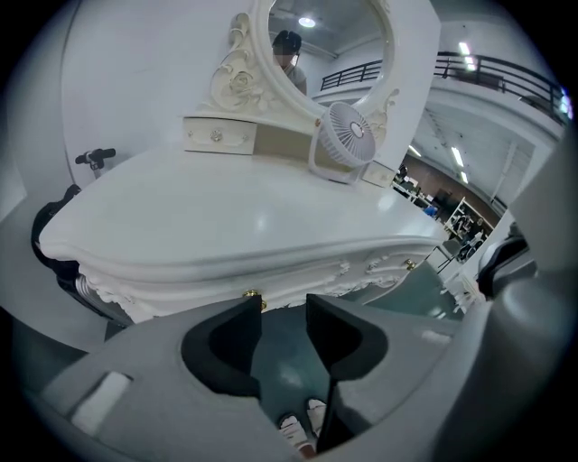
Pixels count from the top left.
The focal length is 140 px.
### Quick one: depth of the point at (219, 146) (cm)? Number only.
26.1

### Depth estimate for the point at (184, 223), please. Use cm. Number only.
10.2

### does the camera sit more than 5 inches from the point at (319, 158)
yes

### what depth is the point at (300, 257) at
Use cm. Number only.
11.4

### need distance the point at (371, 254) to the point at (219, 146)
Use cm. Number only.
38.4

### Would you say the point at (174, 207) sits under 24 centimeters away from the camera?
yes

